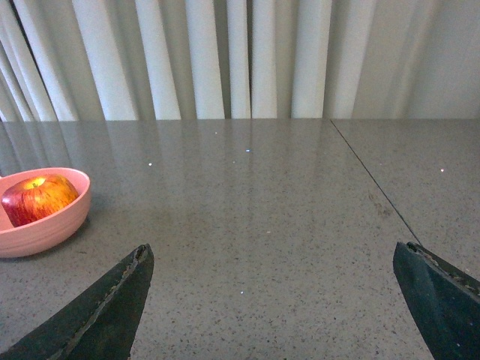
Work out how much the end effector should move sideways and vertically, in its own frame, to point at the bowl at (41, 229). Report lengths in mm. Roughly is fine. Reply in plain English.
It's 202mm left and 114mm down.
